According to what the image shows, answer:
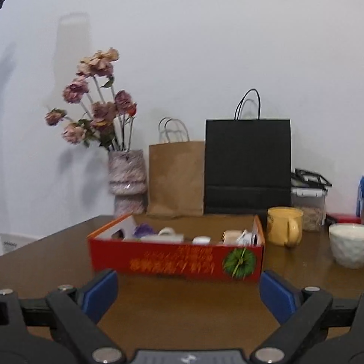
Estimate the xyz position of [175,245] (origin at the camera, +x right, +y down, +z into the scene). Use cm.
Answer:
(-1.1, 10.9, 47.0)

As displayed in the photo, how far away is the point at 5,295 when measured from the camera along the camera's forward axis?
0.075 m

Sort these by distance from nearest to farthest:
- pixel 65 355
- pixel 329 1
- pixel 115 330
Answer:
pixel 65 355, pixel 115 330, pixel 329 1

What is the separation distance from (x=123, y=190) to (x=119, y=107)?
270 mm

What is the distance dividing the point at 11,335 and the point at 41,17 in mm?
1546

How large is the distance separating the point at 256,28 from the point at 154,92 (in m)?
0.432

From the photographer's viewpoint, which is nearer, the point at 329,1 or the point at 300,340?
the point at 300,340

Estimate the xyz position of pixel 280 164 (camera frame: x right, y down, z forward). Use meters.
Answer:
(0.279, -0.052, 0.749)

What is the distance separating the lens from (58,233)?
78.1 centimetres

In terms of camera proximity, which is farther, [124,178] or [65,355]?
[124,178]

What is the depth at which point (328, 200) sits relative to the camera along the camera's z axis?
0.822 metres

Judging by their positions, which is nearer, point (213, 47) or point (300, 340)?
point (300, 340)

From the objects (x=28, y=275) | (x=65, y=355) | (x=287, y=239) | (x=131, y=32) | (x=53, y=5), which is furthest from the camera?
(x=53, y=5)

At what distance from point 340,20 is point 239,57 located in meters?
0.405

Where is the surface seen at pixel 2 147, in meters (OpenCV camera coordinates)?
(-0.957, -0.207, 1.253)

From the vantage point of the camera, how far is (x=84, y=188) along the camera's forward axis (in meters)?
1.103

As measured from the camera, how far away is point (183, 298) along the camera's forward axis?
0.406 metres

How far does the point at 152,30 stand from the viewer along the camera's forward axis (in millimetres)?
946

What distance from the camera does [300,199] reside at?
748 millimetres

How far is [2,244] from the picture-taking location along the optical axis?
132.9 centimetres

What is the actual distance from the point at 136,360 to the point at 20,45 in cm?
160.0

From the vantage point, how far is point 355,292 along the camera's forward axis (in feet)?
1.225

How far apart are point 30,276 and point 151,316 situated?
0.291 m
